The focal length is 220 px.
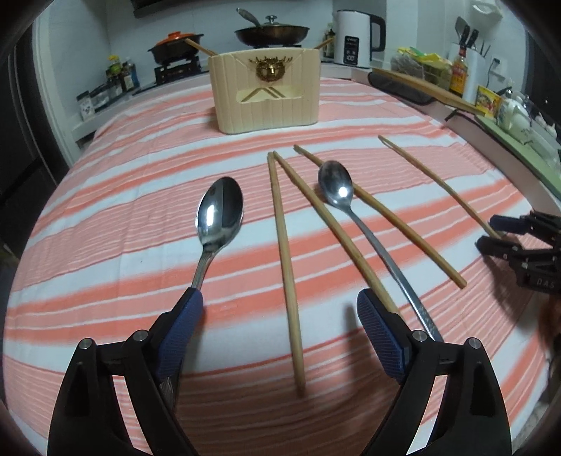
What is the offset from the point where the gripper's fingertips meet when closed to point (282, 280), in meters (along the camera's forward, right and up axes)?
(0.007, 0.003, 0.004)

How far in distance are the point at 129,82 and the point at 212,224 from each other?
3.668ft

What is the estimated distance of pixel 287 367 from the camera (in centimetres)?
10.1

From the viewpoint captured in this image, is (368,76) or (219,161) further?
(368,76)

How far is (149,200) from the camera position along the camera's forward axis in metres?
0.20

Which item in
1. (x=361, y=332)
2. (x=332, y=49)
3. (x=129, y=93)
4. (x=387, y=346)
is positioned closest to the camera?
(x=387, y=346)

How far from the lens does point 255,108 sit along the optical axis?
26.2 centimetres

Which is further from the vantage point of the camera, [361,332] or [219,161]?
[219,161]

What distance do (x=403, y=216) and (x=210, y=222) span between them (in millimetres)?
161

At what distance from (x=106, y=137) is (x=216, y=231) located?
0.53m

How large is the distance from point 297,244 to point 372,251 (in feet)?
0.18

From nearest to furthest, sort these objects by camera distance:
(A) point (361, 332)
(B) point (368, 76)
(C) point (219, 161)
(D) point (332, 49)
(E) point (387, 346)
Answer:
(E) point (387, 346)
(A) point (361, 332)
(C) point (219, 161)
(B) point (368, 76)
(D) point (332, 49)

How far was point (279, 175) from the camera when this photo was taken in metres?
0.21

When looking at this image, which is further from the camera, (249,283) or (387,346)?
(249,283)

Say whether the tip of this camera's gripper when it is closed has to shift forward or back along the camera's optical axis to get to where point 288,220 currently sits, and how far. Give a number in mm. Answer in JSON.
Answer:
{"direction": "forward", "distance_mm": 40}

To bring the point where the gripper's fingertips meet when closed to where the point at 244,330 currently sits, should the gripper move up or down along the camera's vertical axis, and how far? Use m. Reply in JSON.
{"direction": "down", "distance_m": 0.023}

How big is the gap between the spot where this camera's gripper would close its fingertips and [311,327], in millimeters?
31

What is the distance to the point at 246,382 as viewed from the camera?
9.6 cm

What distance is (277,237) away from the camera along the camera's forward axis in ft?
0.53

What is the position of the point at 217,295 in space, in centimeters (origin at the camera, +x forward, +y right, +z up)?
(13.1, -3.9, -4.1)

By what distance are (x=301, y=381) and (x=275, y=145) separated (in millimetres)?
243

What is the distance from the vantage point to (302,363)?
0.335 ft

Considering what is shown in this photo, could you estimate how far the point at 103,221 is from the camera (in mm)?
181

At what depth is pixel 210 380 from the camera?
95mm

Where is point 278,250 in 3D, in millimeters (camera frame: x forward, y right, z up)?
(152, 0, -13)

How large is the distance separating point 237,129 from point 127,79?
97.2cm

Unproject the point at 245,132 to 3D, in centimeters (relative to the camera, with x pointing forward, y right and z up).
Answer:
(28.8, -4.8, 14.3)
